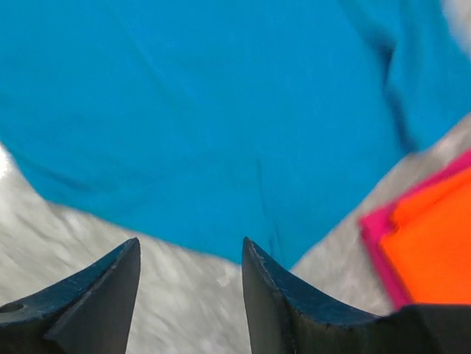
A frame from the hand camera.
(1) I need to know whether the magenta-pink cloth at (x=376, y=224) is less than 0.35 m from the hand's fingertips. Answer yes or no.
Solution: Yes.
